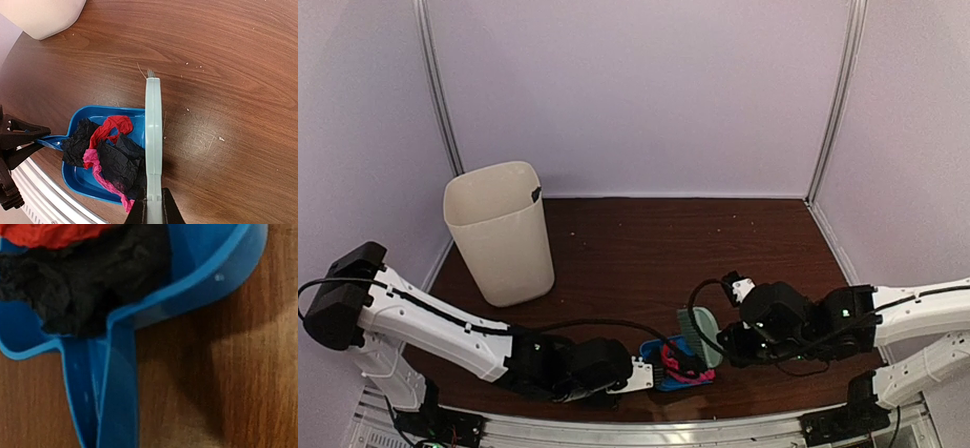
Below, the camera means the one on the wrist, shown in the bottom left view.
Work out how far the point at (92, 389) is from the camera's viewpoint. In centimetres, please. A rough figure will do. ~9 centimetres
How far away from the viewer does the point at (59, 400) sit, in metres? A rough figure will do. ~0.16 metres
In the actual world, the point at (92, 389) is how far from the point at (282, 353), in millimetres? ~72 millimetres
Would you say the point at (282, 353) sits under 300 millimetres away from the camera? yep
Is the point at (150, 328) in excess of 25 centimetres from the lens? nope
